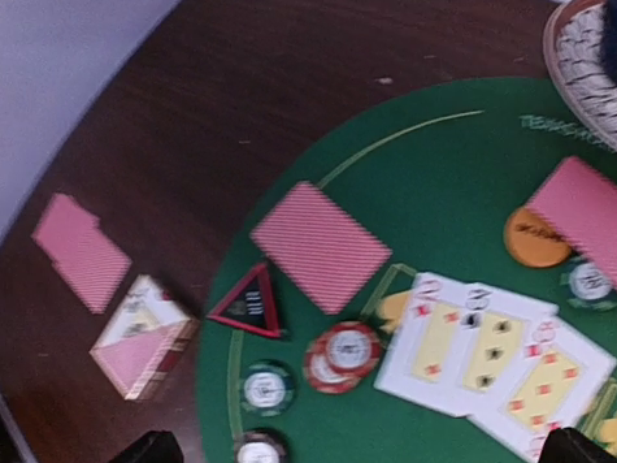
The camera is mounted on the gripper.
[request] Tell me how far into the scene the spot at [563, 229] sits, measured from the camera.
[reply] 271 millimetres
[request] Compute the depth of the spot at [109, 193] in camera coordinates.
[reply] 454 millimetres
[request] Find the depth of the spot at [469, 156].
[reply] 325 millimetres
